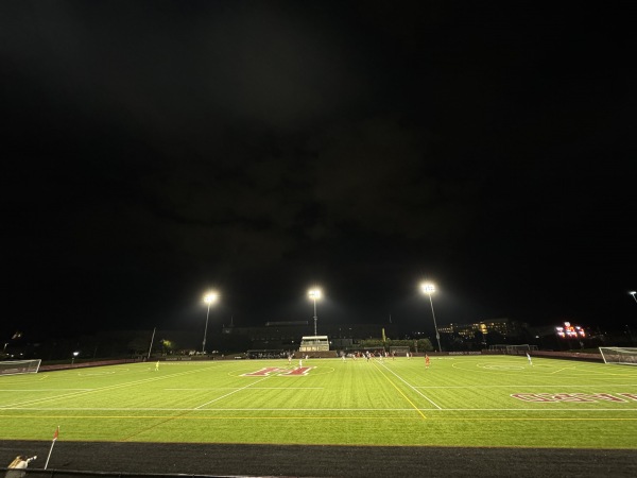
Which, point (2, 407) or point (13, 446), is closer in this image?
point (13, 446)

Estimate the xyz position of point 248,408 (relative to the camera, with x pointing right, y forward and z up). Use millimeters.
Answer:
(-3754, 15125, -9141)

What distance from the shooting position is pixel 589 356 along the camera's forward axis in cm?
3812

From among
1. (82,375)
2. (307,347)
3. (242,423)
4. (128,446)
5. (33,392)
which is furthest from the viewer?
(307,347)

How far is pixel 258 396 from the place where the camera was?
1839cm

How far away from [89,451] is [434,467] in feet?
37.2

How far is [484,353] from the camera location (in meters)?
62.0

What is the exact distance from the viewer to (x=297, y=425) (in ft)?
39.0

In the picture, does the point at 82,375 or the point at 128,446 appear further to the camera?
the point at 82,375

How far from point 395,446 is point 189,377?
29.7m

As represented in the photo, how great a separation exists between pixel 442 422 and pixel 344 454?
532 centimetres

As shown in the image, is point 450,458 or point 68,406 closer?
point 450,458

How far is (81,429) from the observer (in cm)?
1209

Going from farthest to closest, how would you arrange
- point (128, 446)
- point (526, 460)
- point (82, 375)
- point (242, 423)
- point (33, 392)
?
point (82, 375) > point (33, 392) > point (242, 423) > point (128, 446) > point (526, 460)

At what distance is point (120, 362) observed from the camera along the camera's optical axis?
2345 inches

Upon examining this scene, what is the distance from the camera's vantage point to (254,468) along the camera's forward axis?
8094 mm

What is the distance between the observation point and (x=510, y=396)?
16.2 meters

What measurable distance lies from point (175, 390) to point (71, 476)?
15894 mm

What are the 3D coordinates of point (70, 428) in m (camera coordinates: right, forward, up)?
(-10.90, 12.32, -8.33)

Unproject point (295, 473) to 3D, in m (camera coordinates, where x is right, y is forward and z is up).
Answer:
(-0.63, 7.77, -6.49)

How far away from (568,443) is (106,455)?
1526 cm

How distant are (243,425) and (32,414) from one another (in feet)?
40.5

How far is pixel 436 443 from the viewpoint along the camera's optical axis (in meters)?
9.52
